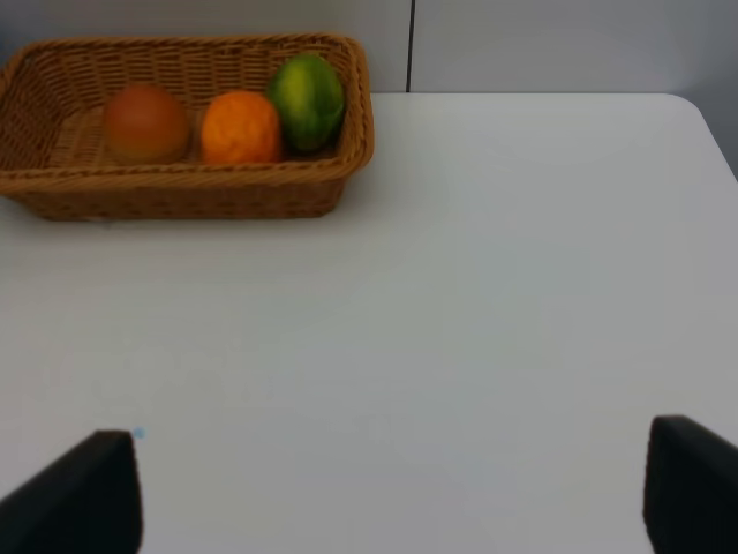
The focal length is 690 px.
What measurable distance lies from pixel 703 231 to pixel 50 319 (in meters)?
0.477

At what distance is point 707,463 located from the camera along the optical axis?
98mm

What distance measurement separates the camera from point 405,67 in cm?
63.9

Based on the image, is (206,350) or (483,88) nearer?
(206,350)

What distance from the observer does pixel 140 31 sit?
2.011 ft

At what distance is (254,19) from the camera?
0.604m

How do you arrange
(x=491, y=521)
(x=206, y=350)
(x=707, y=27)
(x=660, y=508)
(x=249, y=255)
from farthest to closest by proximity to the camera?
1. (x=707, y=27)
2. (x=249, y=255)
3. (x=206, y=350)
4. (x=491, y=521)
5. (x=660, y=508)

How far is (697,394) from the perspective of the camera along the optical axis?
0.432 metres

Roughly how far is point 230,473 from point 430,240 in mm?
228

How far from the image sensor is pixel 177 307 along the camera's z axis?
0.483 m

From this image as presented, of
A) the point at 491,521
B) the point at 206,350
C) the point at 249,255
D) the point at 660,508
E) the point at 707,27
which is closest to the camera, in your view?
the point at 660,508

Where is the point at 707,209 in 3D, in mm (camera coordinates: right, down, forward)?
(264, -56, 546)

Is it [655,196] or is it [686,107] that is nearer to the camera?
[655,196]

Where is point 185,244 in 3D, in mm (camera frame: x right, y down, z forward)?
(-138, -29, 525)

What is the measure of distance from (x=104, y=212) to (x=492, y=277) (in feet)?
0.958

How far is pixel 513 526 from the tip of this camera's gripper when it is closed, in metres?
0.286

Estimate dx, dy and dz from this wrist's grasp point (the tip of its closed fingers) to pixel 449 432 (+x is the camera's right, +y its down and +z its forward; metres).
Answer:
(0.044, 0.059, 0.296)

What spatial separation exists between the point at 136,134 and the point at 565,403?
36.6 centimetres

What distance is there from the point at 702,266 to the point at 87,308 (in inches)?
17.19

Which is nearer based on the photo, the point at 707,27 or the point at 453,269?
the point at 453,269

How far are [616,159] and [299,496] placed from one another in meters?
0.389

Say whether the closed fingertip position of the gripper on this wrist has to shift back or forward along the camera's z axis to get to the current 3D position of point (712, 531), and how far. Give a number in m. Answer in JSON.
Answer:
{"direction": "back", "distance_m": 0.022}

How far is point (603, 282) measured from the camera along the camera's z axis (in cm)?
49.6

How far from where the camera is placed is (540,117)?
2.074ft

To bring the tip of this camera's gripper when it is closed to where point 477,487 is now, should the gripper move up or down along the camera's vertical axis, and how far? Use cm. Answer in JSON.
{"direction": "down", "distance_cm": 8.5}

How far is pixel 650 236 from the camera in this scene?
527mm

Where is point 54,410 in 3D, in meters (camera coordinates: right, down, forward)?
(-0.191, 0.078, 0.429)
